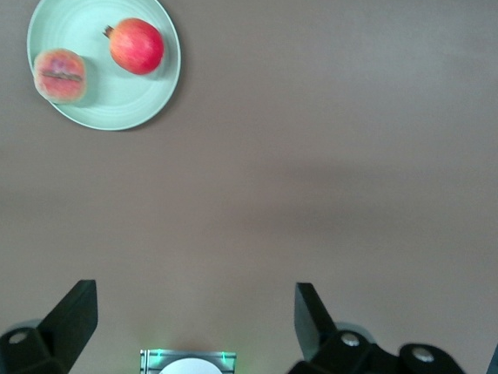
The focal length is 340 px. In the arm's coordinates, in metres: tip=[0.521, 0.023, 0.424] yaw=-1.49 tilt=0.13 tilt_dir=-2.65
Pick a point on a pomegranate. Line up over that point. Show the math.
Pomegranate: at (137, 47)
Where the gripper would land: (199, 142)
Gap right in the image ≈ -0.081 m
Gap up in the image ≈ 0.148 m
Image right, in the arm's axes = (cos(yaw), sin(yaw)) = (cos(-1.49), sin(-1.49)) = (0.081, -0.997)
Image up, in the arm's axes = (-sin(yaw), cos(yaw)) = (0.997, 0.081)
Move = gap right × image right + gap up × image up = -0.081 × (0.081, -0.997) + 0.148 × (0.997, 0.081) = (0.141, 0.093) m
New position = tip + move = (0.521, 0.023) + (0.141, 0.093) = (0.662, 0.116) m
Distance to move = √(0.141² + 0.093²) = 0.169 m
Lined up to begin with (within 0.02 m)? 0.169 ≥ 0.02, so no
